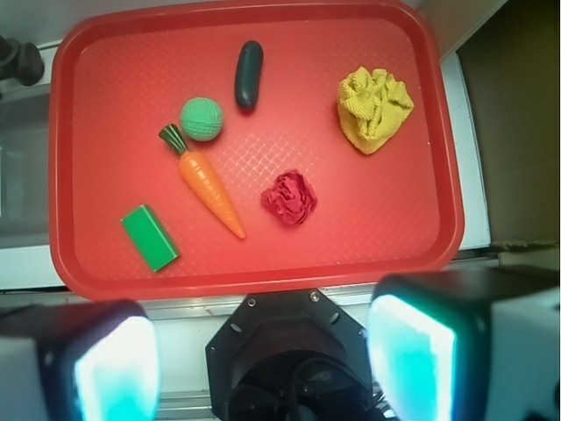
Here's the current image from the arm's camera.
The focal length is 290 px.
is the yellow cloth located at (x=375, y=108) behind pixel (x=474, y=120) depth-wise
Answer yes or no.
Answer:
No
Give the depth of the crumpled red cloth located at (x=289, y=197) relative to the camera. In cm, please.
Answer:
Roughly 24.4 cm
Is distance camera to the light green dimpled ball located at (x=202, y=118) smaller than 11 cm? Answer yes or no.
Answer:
No
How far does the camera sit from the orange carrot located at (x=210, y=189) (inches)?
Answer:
Roughly 10.6 in
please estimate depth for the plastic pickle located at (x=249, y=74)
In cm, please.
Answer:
Roughly 27.6 cm
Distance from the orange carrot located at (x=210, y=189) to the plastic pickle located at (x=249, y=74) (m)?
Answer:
Roughly 0.118 m
